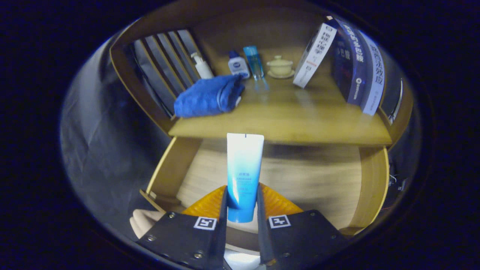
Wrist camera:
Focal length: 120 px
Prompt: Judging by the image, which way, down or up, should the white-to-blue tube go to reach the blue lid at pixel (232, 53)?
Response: up

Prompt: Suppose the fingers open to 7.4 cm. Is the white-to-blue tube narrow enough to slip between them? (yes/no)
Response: yes

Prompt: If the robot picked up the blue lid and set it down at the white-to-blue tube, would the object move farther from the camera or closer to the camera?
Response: closer

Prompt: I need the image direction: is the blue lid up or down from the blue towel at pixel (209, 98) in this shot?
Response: up

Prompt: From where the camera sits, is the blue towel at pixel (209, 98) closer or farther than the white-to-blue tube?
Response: farther

